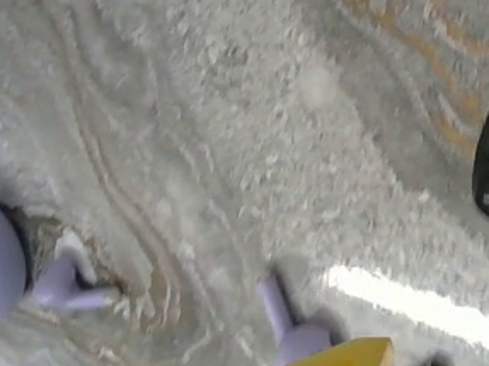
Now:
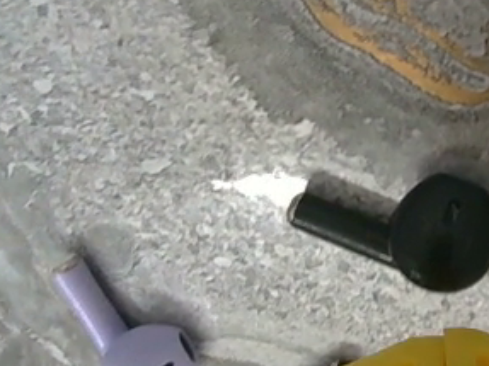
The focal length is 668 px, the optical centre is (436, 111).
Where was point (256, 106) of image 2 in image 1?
[396, 180]
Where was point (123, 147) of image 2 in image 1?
[312, 201]
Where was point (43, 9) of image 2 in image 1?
[280, 113]
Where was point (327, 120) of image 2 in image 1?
[438, 191]
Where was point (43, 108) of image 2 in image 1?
[268, 174]
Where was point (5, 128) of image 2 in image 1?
[243, 185]
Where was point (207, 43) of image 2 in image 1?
[371, 139]
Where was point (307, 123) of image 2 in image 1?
[426, 193]
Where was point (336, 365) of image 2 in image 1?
out of view
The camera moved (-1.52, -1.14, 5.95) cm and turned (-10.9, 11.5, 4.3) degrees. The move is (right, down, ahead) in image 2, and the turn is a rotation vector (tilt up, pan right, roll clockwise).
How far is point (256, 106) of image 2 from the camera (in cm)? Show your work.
Same point in image 1: (396, 180)
Lens distortion: small
Without the rotation = (396, 180) rotated by (10.9, -11.5, -4.3) degrees = (259, 60)
Disparity in y = 60 - 106 = -46 px
Pixels from centre = 60 - 111 = -51 px
Depth = (focal length * move down - pixels from centre * move ahead) / disparity = (668 * (-1.14) - (-51) * 5.95) / (-46) = (-761.52 - (-303.45)) / (-46) = -458.07 / (-46) = 10.0 cm
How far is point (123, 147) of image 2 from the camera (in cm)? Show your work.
Same point in image 1: (312, 201)
Lens distortion: small
Without the rotation = (312, 201) rotated by (10.9, -11.5, -4.3) degrees = (170, 89)
Disparity in y = 89 - 147 = -58 px
Pixels from centre = 89 - 111 = -22 px
Depth = (focal length * move down - pixels from centre * move ahead) / disparity = (668 * (-1.14) - (-22) * 5.95) / (-58) = (-761.52 - (-130.9)) / (-58) = -630.62 / (-58) = 10.9 cm
